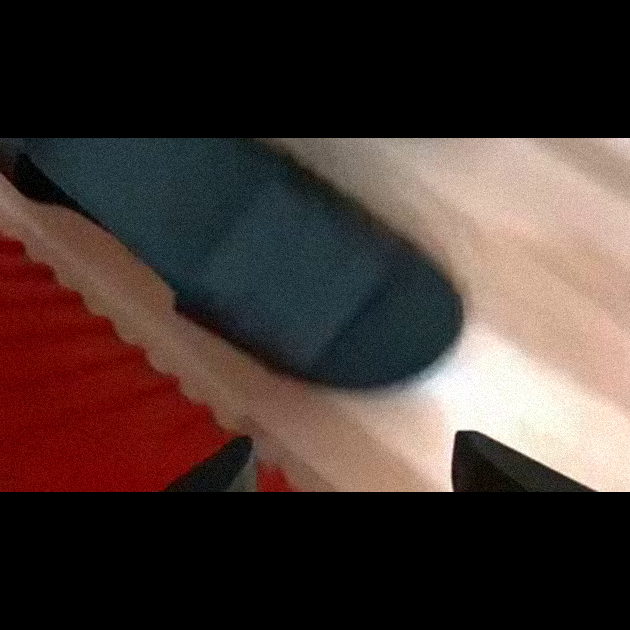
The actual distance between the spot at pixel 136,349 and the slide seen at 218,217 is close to 14.7 cm.
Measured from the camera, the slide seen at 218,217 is 28.2 cm away.
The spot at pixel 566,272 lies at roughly 29.5 cm from the camera.
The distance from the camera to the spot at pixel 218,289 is 27.0 cm.
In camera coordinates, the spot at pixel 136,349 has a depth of 38.7 cm.
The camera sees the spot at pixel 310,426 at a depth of 35.7 cm.
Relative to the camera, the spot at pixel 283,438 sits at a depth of 36.4 cm.
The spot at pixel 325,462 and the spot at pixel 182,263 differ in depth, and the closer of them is the spot at pixel 182,263.
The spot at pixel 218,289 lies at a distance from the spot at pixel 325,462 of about 14.6 cm.
